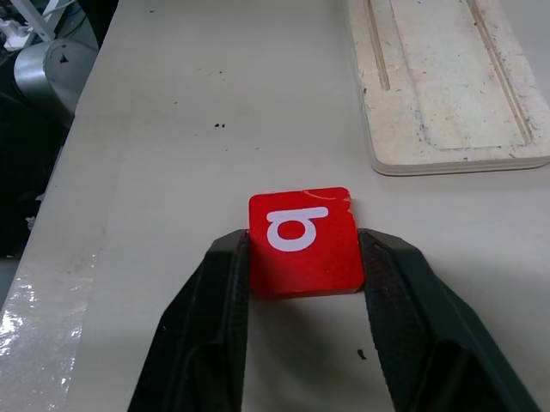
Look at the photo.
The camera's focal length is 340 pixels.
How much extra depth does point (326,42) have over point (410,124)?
2.8 cm
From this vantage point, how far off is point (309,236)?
9.6 cm
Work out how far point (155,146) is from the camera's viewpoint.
12.8 cm
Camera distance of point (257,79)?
13.9 cm
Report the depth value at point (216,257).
7.7 cm
